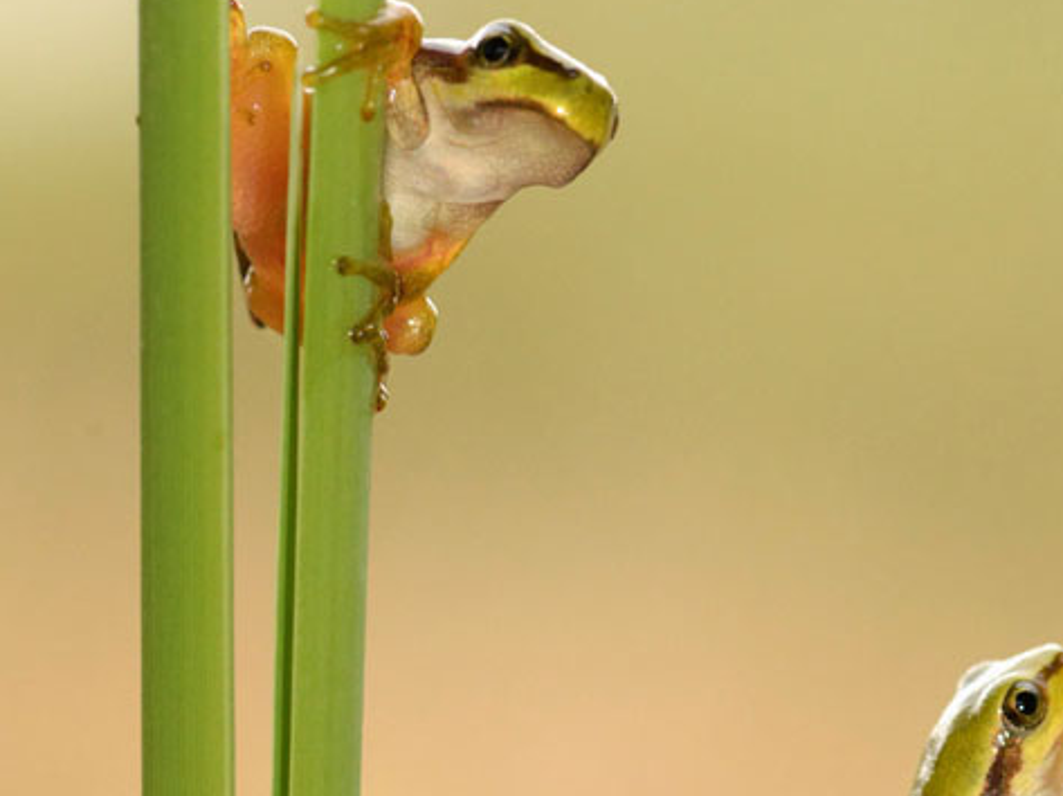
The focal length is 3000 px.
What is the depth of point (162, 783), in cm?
10.0
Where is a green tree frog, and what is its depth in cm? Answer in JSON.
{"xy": [428, 151], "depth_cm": 11.6}
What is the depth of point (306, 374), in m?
0.10
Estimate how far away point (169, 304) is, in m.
0.10
